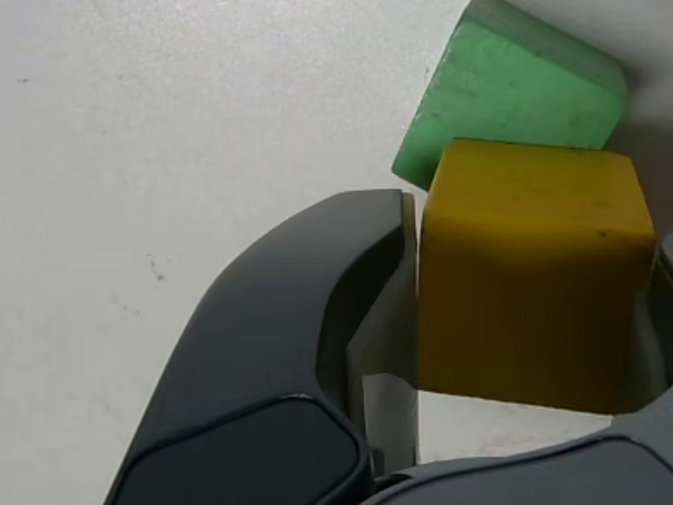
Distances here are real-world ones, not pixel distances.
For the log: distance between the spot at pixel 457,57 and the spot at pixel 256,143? 78 mm
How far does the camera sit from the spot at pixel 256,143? 207 mm
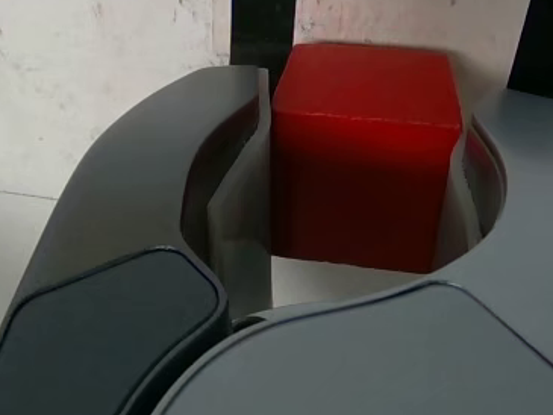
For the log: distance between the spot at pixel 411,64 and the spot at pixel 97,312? 101 mm
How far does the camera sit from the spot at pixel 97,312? 70 mm
